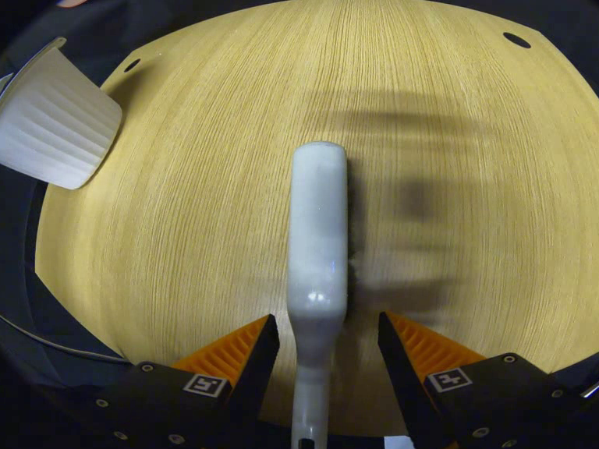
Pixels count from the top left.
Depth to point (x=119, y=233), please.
0.225 meters

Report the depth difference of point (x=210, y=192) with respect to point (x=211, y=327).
0.029 meters

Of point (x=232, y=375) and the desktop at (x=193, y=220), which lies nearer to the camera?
point (x=232, y=375)

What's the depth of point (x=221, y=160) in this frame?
0.212 meters

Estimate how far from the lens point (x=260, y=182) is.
0.197 meters

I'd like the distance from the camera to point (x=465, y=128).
0.167 meters

